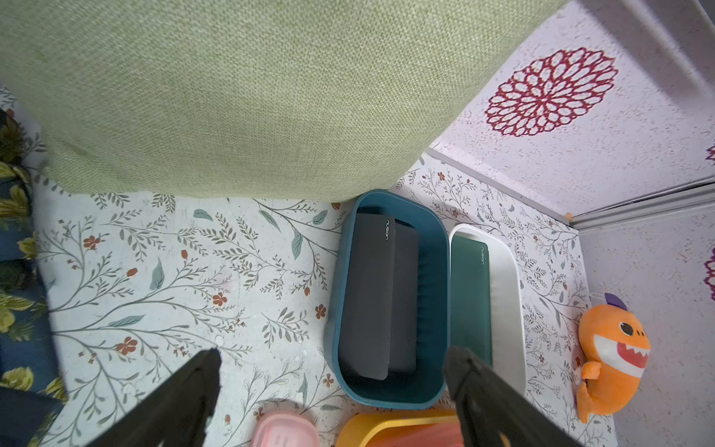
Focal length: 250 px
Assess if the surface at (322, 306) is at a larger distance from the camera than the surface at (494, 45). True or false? True.
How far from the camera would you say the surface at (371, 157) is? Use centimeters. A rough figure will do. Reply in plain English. The camera sees the surface at (371, 157) at a depth of 23 cm.
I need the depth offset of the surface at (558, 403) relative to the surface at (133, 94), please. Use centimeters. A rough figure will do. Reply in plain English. The camera's distance to the surface at (558, 403) is greater than its distance to the surface at (133, 94) by 33 cm.
